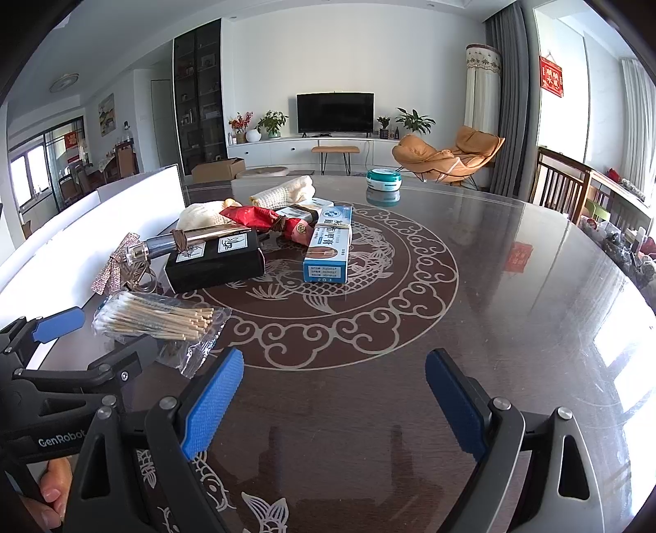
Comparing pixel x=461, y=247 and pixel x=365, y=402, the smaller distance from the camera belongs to pixel x=365, y=402.
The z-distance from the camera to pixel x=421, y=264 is 28 centimetres.
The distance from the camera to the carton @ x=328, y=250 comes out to 26 centimetres.
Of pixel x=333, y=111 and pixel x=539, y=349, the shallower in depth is pixel x=539, y=349.
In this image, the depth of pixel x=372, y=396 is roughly 16 centimetres.
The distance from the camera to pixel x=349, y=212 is 34 centimetres.
